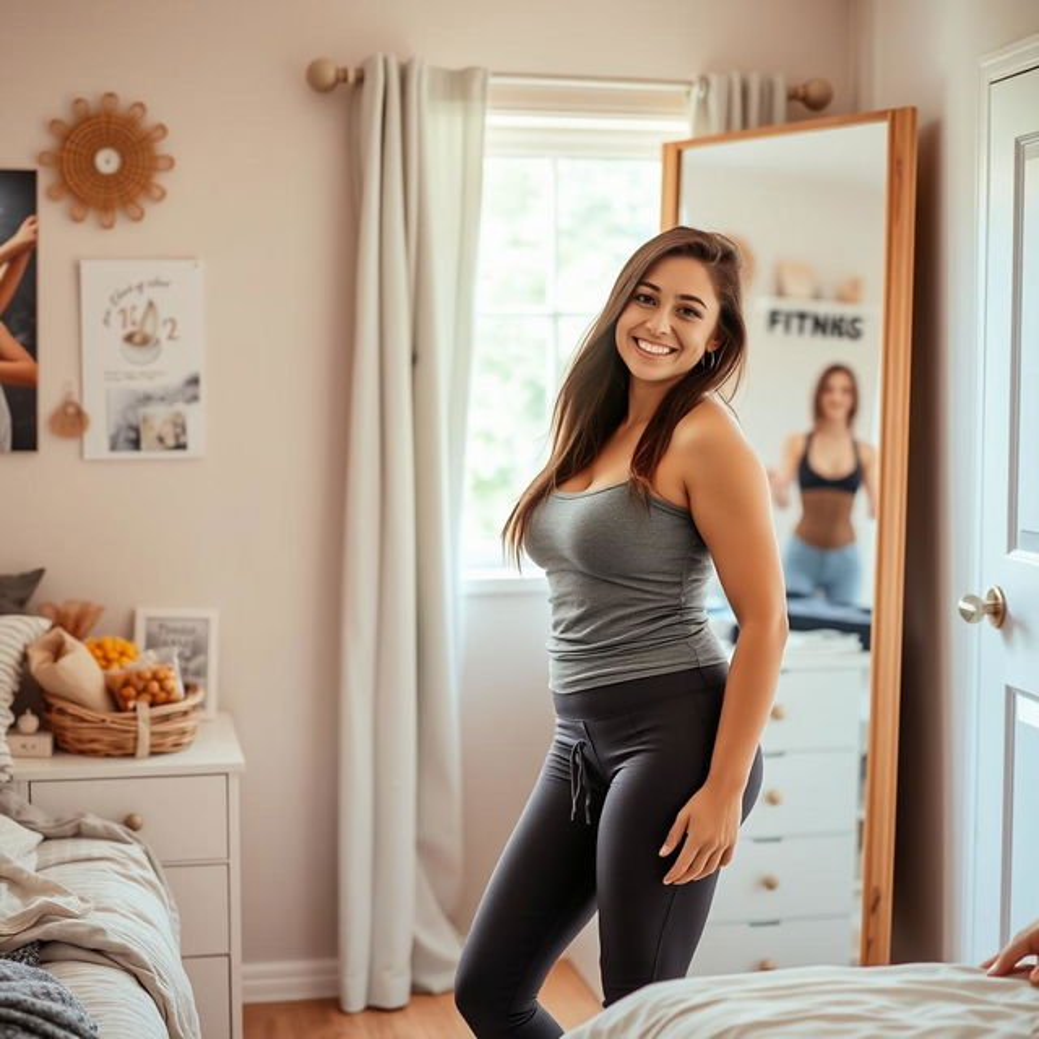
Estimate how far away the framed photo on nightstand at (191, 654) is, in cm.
312.3
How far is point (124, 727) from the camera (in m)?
2.727
